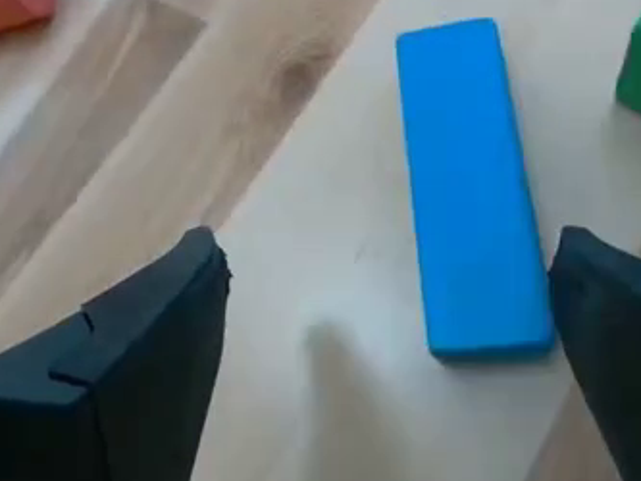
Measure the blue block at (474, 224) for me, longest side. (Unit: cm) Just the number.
8
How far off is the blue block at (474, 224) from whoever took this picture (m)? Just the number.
0.13
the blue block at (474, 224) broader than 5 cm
No
